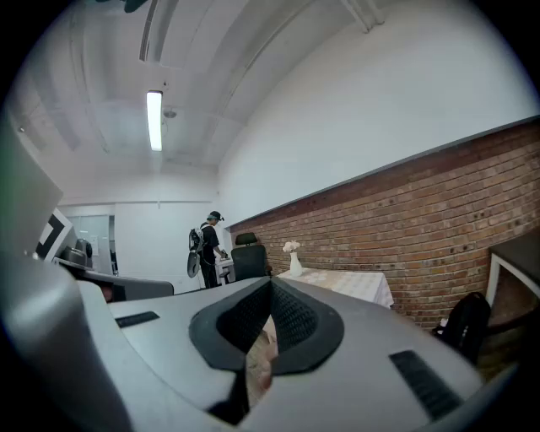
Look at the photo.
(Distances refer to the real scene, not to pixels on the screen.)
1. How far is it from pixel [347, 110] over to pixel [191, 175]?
3.42 meters
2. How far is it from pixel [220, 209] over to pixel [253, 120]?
2.21 meters
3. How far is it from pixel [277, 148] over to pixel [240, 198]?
1.15 meters
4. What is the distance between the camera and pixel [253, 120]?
1.81 meters
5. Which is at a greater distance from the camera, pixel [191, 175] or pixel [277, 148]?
pixel [191, 175]
